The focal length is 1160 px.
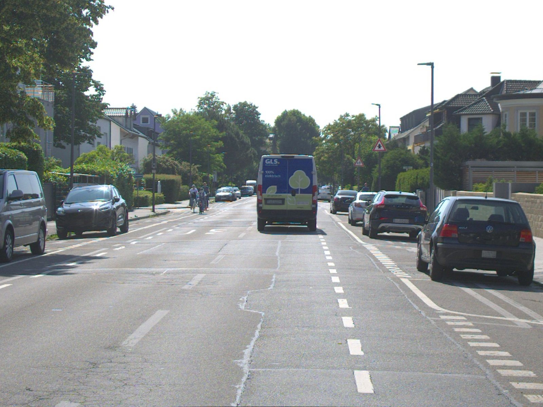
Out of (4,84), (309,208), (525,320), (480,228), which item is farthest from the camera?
(309,208)

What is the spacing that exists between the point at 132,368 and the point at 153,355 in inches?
23.5

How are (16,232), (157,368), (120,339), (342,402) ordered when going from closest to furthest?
(342,402)
(157,368)
(120,339)
(16,232)

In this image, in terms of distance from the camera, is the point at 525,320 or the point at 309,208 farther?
the point at 309,208

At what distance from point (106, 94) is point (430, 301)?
215 feet

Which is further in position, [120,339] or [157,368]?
[120,339]

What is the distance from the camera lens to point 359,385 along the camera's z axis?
29.4 feet

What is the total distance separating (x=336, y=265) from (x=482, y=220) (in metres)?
4.04

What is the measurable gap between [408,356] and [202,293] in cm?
609

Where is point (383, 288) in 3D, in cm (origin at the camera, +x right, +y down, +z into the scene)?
(166, 126, 1730)

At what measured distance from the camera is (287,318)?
13.3m

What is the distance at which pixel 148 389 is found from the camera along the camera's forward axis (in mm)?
8683

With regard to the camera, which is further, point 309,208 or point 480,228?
point 309,208

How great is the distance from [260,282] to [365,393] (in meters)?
9.25

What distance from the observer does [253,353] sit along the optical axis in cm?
1064

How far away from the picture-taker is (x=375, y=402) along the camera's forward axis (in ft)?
27.4

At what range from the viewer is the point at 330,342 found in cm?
1136

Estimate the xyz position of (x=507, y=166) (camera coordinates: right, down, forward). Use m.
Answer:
(11.35, -1.75, 55.99)

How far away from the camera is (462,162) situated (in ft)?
185

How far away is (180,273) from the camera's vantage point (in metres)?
20.0

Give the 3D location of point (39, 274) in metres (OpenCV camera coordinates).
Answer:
(-3.91, 1.19, 19.57)

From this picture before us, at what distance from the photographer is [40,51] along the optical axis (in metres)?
31.8

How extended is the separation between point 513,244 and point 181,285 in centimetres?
556
